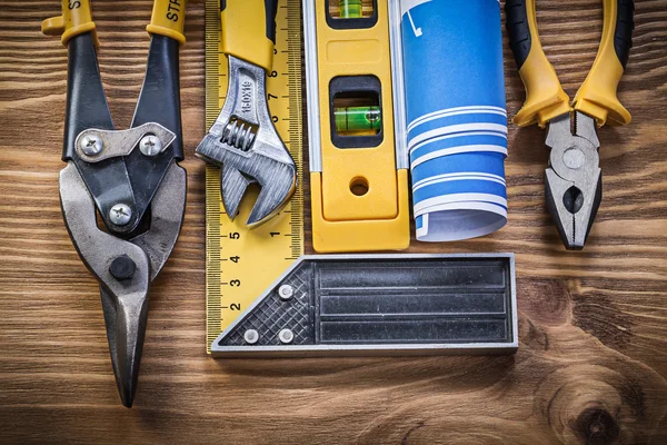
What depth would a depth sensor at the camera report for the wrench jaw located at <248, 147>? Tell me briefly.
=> Approximately 21.5 inches.
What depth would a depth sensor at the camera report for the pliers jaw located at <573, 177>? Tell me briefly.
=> Approximately 21.3 inches.
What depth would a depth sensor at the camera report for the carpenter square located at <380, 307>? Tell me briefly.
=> Approximately 21.3 inches.
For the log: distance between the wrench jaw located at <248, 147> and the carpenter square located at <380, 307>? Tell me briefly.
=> 3.5 inches or so.
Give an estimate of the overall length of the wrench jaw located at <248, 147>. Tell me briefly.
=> Roughly 2.9 inches.
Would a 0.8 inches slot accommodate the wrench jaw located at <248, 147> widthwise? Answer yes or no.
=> no
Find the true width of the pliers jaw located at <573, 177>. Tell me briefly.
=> Just about 0.9 inches.
